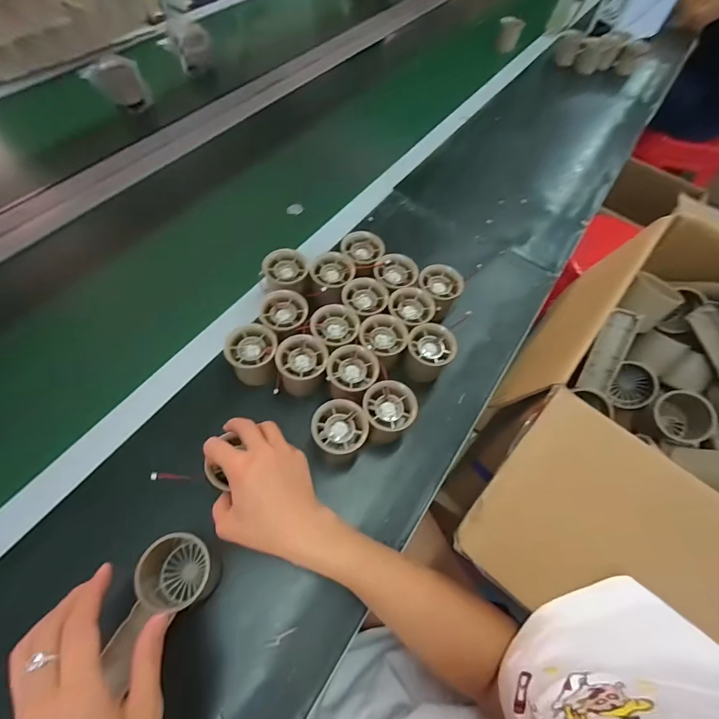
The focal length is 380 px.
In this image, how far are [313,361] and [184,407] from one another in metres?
0.161

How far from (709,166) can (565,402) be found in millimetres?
1643

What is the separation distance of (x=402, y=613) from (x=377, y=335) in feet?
0.922

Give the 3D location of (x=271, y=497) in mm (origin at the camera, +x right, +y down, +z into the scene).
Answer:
(-70, 109, 302)

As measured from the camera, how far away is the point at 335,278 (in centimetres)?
50.0

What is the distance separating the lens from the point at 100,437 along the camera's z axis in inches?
16.28

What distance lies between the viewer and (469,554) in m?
0.315

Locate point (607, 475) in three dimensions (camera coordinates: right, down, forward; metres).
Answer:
(0.217, 0.101, 0.336)

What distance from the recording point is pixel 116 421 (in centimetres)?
42.3

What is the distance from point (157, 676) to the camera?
246 millimetres

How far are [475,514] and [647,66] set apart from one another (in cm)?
114.5

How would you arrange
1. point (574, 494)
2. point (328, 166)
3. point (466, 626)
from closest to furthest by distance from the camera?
point (466, 626), point (574, 494), point (328, 166)

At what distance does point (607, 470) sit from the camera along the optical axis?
0.336m

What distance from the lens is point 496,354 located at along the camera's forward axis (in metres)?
0.526

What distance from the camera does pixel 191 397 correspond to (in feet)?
1.480

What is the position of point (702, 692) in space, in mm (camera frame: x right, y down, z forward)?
(180, 175, 201)

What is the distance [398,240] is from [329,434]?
1.077ft

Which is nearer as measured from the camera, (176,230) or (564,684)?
(564,684)

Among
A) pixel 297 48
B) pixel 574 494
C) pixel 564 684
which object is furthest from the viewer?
pixel 297 48

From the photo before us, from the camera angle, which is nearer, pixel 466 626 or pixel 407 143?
pixel 466 626

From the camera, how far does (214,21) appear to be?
1.114 m

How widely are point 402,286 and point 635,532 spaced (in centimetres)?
33.9

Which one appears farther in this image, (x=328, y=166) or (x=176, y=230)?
(x=328, y=166)
